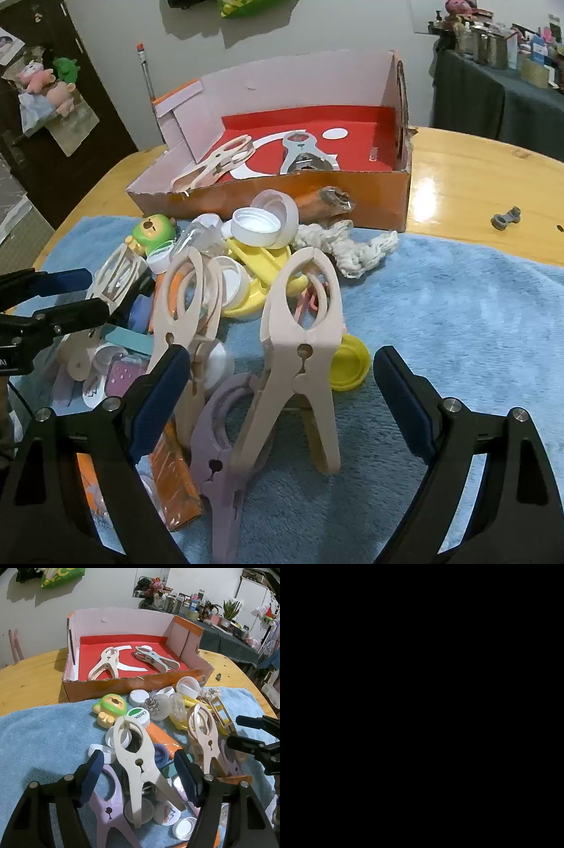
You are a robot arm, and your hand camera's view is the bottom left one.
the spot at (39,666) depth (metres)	0.241
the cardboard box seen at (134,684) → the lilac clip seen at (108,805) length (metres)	0.161
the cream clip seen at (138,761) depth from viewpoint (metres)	0.111
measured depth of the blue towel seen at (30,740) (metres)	0.135
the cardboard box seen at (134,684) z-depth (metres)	0.194
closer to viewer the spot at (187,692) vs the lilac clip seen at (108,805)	lilac clip seen at (108,805)
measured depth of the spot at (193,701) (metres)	0.183
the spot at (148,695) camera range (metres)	0.201
